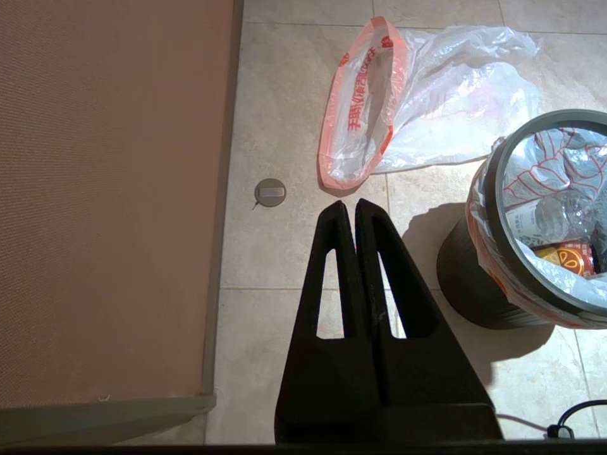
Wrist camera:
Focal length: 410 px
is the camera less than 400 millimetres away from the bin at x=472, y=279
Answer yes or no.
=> No
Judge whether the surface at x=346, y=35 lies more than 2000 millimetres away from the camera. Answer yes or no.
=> No
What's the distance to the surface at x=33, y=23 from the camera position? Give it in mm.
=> About 264 millimetres
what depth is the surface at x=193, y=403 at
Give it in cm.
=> About 54.4 centimetres
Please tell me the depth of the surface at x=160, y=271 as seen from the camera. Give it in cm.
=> About 45.9 centimetres
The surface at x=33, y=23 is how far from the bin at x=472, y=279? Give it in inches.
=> About 22.9 inches
